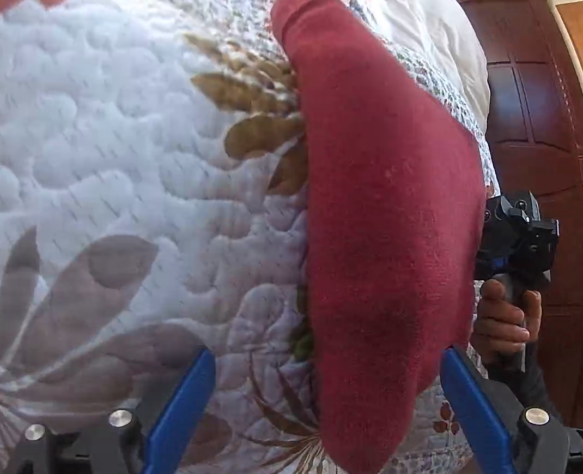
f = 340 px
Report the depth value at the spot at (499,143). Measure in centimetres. about 90.7 centimetres
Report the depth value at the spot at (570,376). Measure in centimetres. about 65.3 centimetres
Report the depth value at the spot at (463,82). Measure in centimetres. about 77.6 centimetres
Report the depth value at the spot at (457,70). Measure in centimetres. about 76.2 centimetres
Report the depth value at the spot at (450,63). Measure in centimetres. about 74.5 centimetres
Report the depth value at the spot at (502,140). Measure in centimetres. about 90.1 centimetres
